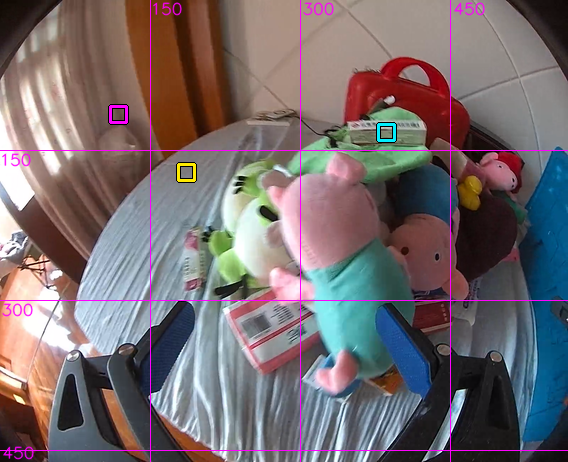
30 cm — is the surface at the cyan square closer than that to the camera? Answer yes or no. yes
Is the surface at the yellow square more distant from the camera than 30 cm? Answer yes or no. yes
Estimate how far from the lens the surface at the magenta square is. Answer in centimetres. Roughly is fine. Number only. 91
